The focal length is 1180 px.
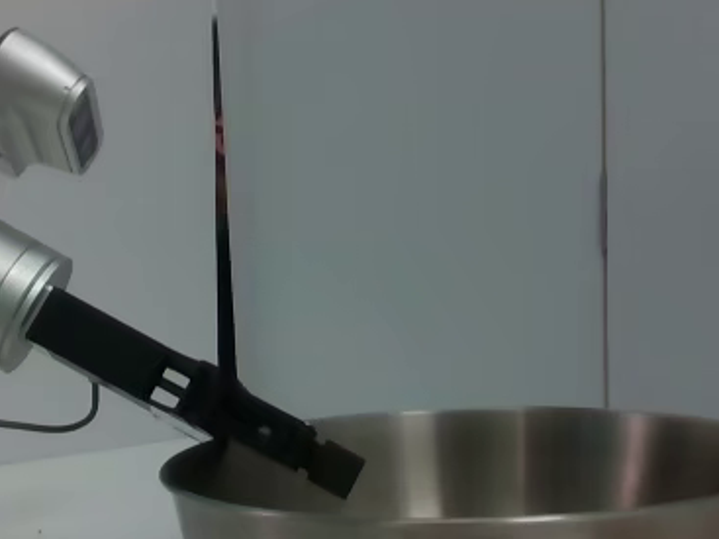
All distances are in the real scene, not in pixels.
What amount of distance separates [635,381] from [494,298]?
0.116 m

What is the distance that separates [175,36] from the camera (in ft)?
3.164

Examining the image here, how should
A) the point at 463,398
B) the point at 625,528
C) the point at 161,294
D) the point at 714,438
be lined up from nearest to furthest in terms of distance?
the point at 625,528 → the point at 714,438 → the point at 463,398 → the point at 161,294

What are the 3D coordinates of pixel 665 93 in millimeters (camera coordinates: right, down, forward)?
(168, -97, 681)

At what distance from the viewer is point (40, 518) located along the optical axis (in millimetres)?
720

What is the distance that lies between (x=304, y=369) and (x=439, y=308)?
0.549ft

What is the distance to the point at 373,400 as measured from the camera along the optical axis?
888 mm

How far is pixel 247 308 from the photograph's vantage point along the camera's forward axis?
39.46 inches

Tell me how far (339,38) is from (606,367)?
12.63 inches

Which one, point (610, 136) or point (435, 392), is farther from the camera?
point (435, 392)

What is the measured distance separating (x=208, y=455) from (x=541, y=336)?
33.7 centimetres

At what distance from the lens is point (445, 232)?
815 millimetres

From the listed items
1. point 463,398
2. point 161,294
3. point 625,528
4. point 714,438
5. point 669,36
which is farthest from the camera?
point 161,294

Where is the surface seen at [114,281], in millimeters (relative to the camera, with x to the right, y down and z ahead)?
(-197, 9, 942)

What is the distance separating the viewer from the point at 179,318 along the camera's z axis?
983 millimetres

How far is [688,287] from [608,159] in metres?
0.089

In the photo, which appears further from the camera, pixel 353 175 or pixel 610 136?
pixel 353 175

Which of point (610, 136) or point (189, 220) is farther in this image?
point (189, 220)

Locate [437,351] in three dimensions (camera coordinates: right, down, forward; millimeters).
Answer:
(55, 58, 831)

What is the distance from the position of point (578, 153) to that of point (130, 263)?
392 millimetres

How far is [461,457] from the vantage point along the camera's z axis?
0.520 meters

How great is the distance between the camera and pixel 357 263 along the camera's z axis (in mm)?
888

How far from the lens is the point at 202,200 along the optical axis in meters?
0.990
